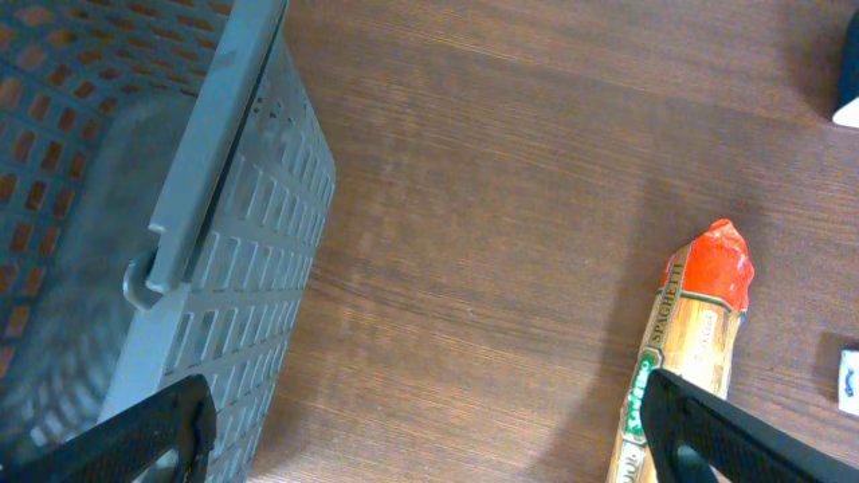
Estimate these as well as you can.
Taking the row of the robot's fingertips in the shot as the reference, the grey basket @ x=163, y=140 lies above it.
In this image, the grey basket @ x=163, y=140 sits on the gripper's left.
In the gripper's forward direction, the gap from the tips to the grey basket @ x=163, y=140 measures 0.35 meters.
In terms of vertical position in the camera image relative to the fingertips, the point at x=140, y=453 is further down.
